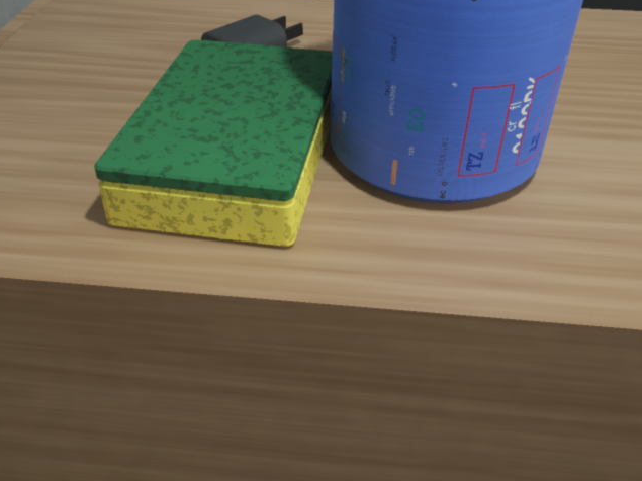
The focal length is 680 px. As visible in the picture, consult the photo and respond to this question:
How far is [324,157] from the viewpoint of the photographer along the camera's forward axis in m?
0.274

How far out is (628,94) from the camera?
31.9 cm

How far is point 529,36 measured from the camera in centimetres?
20.7

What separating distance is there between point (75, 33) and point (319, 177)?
18.8 cm

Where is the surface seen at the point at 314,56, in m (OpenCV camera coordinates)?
(-0.003, -0.078, 0.287)

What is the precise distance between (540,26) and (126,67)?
0.208 meters

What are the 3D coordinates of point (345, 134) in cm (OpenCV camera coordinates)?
(0.9, -3.9, 25.1)

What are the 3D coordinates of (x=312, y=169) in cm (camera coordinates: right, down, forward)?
(-0.3, -2.7, 25.3)

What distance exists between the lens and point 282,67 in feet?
0.912

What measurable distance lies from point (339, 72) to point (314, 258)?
0.068 m

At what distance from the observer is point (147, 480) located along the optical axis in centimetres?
29.0

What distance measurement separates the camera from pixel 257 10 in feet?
1.288

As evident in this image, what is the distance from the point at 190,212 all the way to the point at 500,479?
15.7 centimetres

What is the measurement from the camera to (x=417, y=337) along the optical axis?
216 mm

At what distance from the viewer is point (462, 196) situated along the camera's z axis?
0.242 m

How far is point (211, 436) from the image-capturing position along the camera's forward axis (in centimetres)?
26.3
